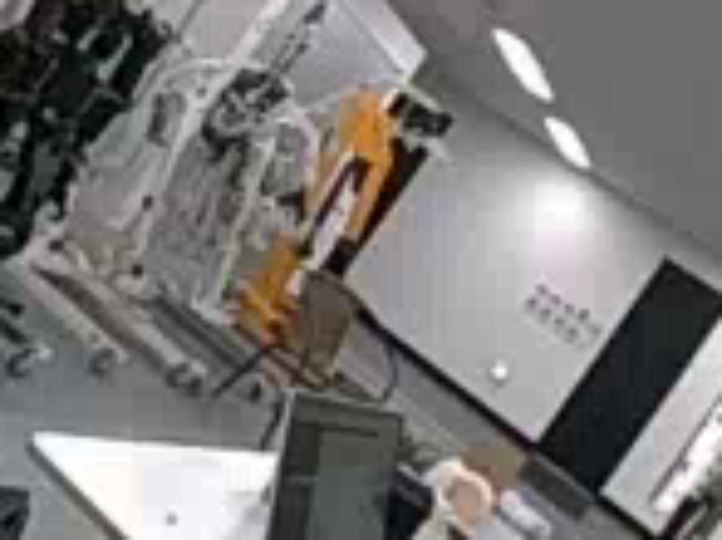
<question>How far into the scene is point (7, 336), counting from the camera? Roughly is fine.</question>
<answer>~3.7 m.</answer>
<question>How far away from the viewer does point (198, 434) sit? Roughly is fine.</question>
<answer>~4.3 m.</answer>
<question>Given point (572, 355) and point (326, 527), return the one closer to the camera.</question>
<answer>Point (326, 527).</answer>
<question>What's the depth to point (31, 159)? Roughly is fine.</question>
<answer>~3.4 m.</answer>
